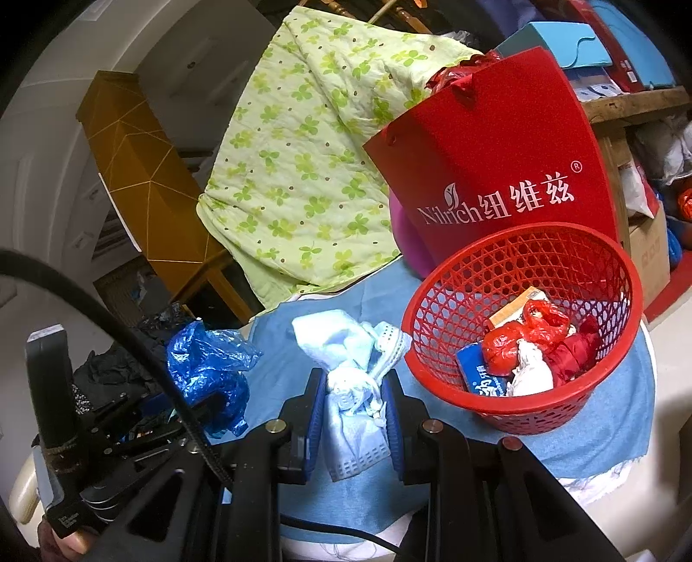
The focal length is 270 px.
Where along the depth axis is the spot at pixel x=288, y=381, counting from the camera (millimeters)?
That's 634 mm.
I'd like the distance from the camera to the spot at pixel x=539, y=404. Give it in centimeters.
It's 11.8 cm away.
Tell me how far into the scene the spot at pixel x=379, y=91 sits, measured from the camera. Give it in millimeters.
The spot at pixel x=379, y=91 sits about 592 mm away.
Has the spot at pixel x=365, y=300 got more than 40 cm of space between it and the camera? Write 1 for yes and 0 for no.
1
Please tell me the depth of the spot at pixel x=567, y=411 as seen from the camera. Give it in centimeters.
The spot at pixel x=567, y=411 sits about 15.3 cm away.
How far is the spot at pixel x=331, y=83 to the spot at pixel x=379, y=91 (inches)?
~11.8 in
